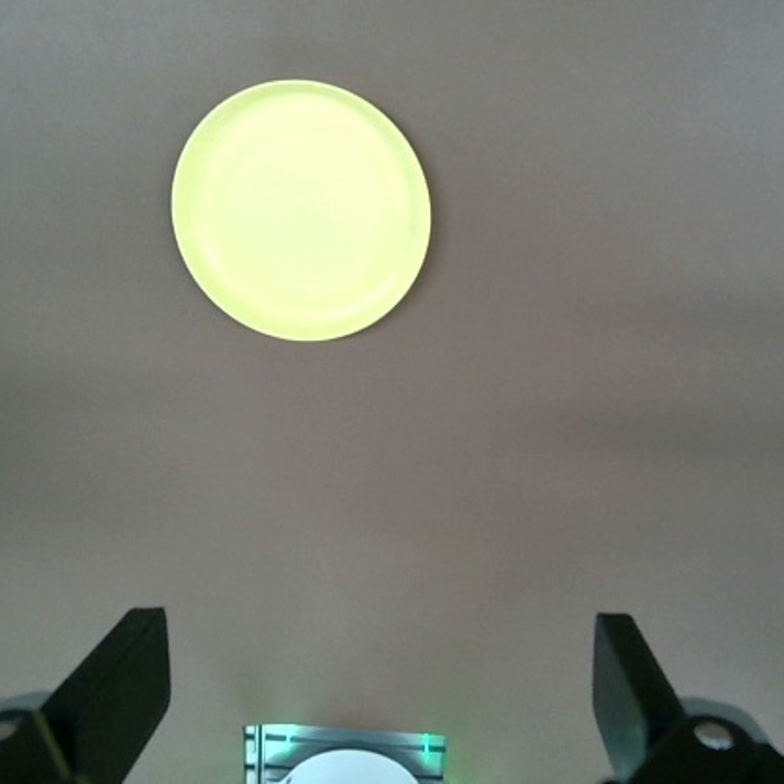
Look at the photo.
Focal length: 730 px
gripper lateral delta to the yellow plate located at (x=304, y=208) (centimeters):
8.2 to the left
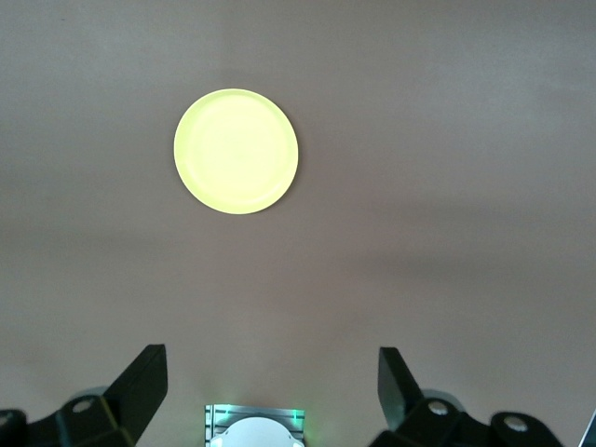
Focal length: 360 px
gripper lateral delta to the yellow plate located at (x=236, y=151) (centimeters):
8.3 to the left
